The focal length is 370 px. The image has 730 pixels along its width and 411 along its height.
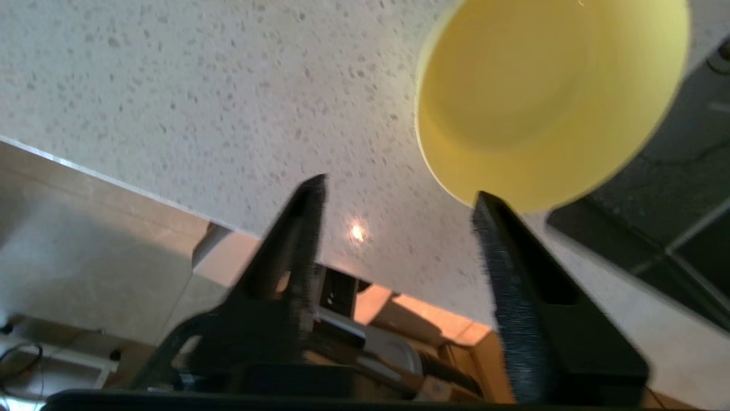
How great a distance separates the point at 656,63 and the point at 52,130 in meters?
0.302

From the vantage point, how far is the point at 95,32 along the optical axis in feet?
0.561

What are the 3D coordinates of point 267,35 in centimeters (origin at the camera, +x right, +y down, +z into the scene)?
(-5.0, -8.7, 18.4)

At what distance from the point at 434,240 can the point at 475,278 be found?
2.33 inches

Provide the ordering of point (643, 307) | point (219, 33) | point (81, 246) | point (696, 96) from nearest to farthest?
point (219, 33)
point (643, 307)
point (696, 96)
point (81, 246)

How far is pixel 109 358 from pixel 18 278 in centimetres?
41.3

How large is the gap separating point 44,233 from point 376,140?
4.418 feet

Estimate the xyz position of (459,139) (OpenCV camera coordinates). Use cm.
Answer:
(5.3, -4.1, 21.6)

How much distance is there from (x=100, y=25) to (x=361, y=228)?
6.98 inches

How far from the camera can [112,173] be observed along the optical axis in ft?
0.683

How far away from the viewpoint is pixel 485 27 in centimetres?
18.7

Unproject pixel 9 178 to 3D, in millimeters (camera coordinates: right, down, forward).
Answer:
(-1009, -92, 1032)

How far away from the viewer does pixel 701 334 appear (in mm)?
414

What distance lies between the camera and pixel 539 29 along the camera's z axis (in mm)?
191

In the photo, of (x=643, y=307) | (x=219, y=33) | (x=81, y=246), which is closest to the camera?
(x=219, y=33)

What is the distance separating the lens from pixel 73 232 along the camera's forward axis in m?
1.142

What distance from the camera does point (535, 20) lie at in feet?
0.613

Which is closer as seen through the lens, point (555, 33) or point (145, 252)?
point (555, 33)

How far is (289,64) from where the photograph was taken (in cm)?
19.3

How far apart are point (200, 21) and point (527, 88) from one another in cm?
17.4

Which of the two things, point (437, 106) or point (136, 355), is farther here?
point (136, 355)

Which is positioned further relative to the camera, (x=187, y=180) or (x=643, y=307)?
(x=643, y=307)

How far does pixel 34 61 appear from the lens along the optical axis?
17.4cm
